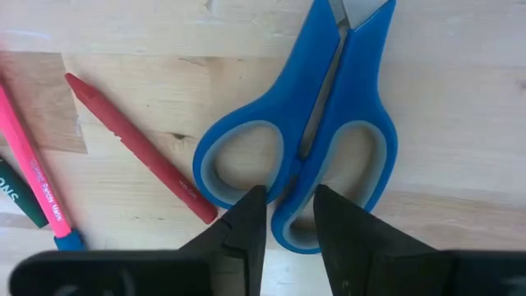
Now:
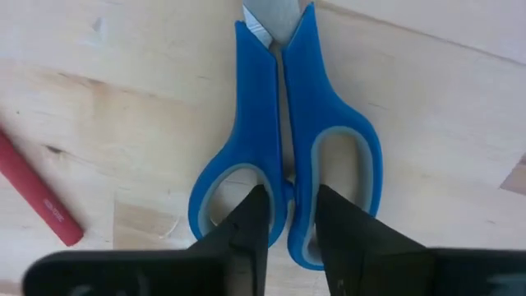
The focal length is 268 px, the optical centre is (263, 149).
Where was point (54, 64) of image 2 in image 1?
[174, 51]
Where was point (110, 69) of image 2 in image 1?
[222, 42]
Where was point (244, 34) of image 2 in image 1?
moved
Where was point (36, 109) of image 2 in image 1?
[162, 99]
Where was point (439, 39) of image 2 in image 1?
out of view
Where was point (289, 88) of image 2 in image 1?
moved
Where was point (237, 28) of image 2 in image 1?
out of view
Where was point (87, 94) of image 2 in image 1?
[204, 73]
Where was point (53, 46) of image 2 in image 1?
[171, 34]
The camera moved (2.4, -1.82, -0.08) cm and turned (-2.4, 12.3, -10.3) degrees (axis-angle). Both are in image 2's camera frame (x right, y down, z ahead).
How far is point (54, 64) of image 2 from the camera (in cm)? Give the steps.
In image 1: (174, 51)
Lens distortion: small
Corrected for the turn = (174, 51) rotated by (2.4, -12.3, 10.3) degrees = (125, 6)
Shift in x = 125 - 54 = 71 px
Pixels from centre = 125 - 263 = -138 px
Depth = (focal length * move right - pixels from centre * move ahead) / shift = (268 * 2.4 - (-138) * (-0.08)) / 71 = (643.2 - 11.04) / 71 = 632.16 / 71 = 8.9 cm
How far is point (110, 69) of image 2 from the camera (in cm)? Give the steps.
In image 1: (222, 42)
Lens distortion: small
Corrected for the turn = (222, 42) rotated by (2.4, -12.3, 10.3) degrees = (182, 11)
Shift in x = 182 - 110 = 72 px
Pixels from centre = 182 - 263 = -81 px
Depth = (focal length * move right - pixels from centre * move ahead) / shift = (268 * 2.4 - (-81) * (-0.08)) / 72 = (643.2 - 6.48) / 72 = 636.72 / 72 = 8.8 cm
